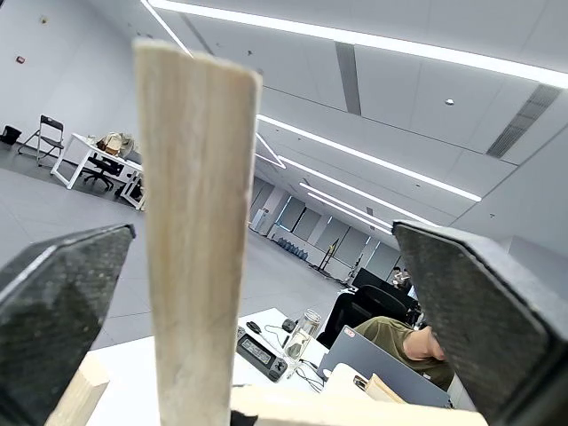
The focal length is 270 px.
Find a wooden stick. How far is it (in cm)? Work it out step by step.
Pixel: (195, 248)
Opposite edges: (146, 234), (246, 228)
Apparent span = √((246 - 146)² + (234 - 228)²) = 100 px
True span ≈ 2.5 cm
Distance from the camera = focal length × true span / apparent span = 270 × 2.5 / 100 = 6.8 cm
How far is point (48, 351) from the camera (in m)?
0.066
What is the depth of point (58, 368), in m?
0.069
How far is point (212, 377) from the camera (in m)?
0.082
